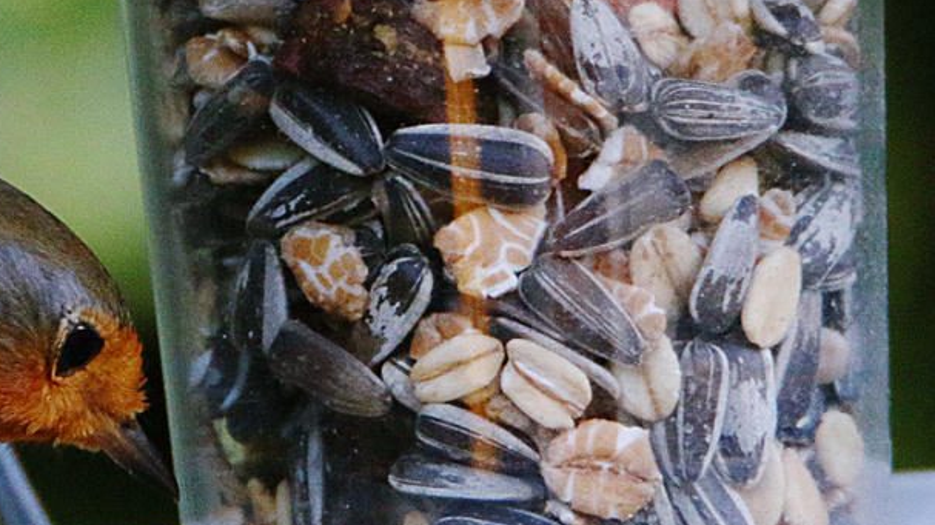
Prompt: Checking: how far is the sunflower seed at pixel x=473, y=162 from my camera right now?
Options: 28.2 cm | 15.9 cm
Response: 28.2 cm

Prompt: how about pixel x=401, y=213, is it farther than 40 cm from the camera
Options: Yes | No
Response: No

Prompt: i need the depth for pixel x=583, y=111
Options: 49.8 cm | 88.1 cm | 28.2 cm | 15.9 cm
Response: 28.2 cm

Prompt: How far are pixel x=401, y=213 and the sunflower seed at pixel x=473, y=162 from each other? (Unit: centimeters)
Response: 0.7 cm

